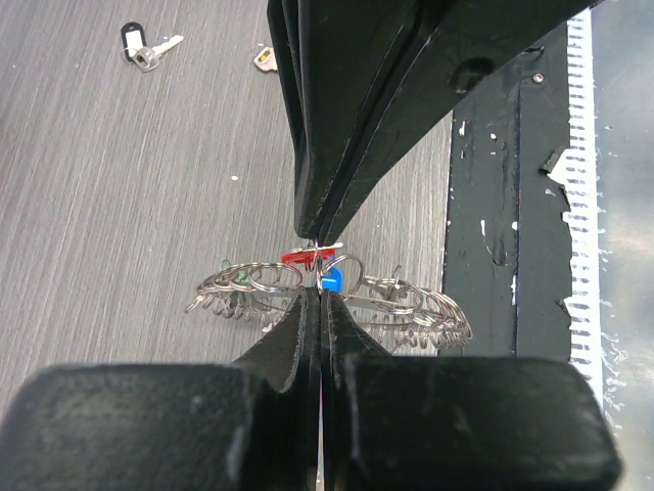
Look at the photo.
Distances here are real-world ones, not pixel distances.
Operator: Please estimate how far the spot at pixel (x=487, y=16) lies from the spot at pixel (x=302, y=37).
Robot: 3.3 centimeters.
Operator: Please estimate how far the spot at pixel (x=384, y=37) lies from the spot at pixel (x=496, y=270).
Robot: 29.7 centimeters.
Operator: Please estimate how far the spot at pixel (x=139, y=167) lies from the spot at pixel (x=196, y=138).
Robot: 5.8 centimeters.
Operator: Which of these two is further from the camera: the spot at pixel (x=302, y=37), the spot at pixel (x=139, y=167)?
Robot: The spot at pixel (x=139, y=167).
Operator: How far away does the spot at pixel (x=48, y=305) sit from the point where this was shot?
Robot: 33.4 centimeters.
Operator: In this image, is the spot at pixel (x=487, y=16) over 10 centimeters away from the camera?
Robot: No.
